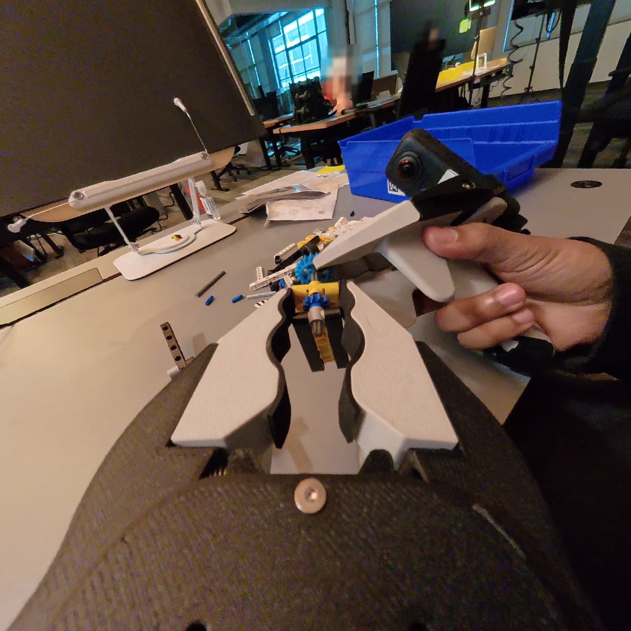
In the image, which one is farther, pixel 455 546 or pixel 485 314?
pixel 485 314

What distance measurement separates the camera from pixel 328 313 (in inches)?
5.14

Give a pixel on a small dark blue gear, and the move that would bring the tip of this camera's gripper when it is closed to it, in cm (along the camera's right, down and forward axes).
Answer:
(313, 302), offset (-0.1, 0.8, -2.0)

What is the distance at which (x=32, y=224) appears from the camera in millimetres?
1385

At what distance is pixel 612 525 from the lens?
126 millimetres

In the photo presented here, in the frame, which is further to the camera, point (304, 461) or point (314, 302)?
point (304, 461)

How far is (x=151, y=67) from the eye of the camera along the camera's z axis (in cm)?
40.4

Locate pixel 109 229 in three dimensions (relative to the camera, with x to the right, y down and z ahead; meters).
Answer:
(-1.359, -0.569, 1.745)

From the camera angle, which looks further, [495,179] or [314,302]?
[495,179]

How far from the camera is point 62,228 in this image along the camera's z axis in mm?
1686

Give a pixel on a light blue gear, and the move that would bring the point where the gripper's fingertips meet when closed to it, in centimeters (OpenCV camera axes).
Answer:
[302,268], offset (-0.7, -1.2, -0.6)

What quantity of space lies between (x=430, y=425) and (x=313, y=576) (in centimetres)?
4.1

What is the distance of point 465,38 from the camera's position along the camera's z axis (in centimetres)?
393.7

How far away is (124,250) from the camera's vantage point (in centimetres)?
59.8

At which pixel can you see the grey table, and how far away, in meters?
(85, 341), 0.341 meters

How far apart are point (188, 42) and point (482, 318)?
0.601 meters

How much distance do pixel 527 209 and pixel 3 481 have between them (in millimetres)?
638

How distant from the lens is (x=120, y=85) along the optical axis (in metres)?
0.386

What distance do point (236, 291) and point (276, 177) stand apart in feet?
14.082

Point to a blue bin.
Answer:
[478, 143]

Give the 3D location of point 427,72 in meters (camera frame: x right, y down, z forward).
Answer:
(0.812, -1.764, 1.921)

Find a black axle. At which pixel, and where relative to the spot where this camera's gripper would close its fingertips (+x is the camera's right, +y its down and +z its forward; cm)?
(210, 283), offset (-15.4, -3.2, 23.4)

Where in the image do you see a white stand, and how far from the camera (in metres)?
(171,245), 0.523 metres
